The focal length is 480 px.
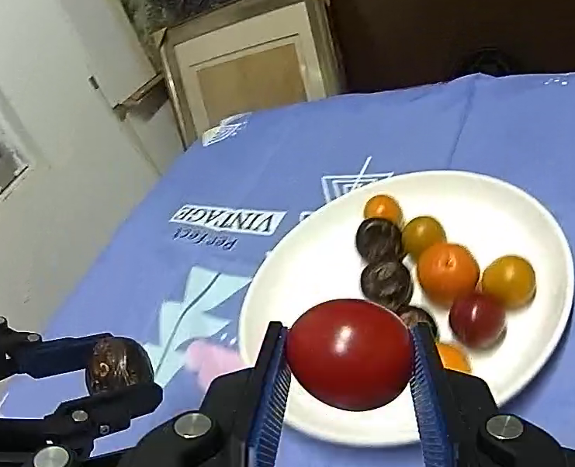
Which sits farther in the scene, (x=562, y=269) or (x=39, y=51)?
(x=39, y=51)

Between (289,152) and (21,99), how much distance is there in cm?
103.8

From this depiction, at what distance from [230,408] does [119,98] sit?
61.39 inches

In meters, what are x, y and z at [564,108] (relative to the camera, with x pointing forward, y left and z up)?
(0.439, -0.295, 0.134)

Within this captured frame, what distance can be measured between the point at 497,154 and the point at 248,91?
3.403 feet

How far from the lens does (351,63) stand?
47.48 inches

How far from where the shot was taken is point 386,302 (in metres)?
0.347

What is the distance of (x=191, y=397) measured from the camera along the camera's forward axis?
0.385m

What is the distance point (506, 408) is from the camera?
0.264m

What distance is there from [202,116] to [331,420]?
4.415ft

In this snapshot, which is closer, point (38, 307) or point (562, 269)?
point (562, 269)

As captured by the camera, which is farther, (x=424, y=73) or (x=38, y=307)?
(x=38, y=307)

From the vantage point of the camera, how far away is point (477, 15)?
3.133ft

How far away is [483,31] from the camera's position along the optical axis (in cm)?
97.5

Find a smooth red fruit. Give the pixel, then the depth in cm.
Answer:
(350, 353), 10.4 cm

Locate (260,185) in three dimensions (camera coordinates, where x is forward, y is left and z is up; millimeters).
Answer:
(592, 34, 60)

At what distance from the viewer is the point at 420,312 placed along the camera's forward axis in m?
0.320

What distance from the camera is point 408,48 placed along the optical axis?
110.2cm
